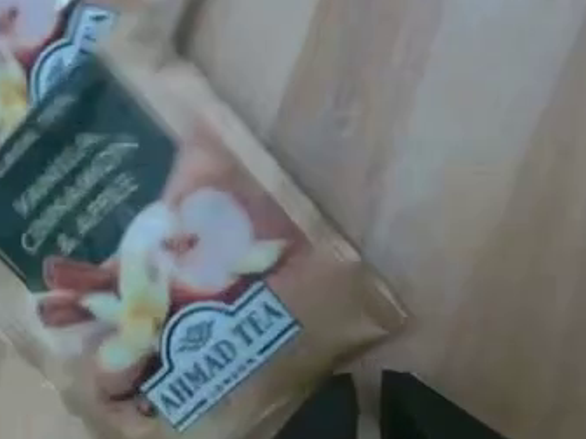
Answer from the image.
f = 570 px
- If the dark green label at pixel (51, 202) slid sideways at a constant speed, which way, left or right, would get it out of the photo later?
= right
- Which direction, right or left, should a viewer glance to move from the dark green label at pixel (51, 202) over to the white brand label at pixel (222, 337) in this picture?
= right
- Sweeping a ruler's edge top-to-bottom across the picture, which object does it meet first, the white brand label at pixel (222, 337) or the dark green label at pixel (51, 202)?
= the dark green label
